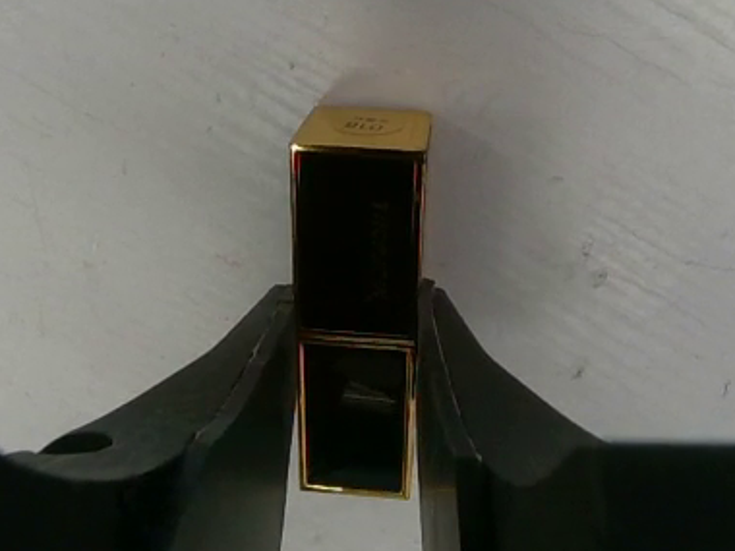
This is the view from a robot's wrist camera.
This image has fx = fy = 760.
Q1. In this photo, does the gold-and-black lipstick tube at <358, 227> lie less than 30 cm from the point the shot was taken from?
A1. yes

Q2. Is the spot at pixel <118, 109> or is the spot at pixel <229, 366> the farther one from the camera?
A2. the spot at pixel <118, 109>

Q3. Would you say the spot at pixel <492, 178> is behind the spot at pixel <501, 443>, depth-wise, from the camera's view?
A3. yes

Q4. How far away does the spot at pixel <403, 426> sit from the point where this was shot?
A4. 14.7 cm

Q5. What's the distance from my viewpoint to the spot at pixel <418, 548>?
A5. 19.2 cm

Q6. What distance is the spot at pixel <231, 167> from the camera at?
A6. 15.2 cm

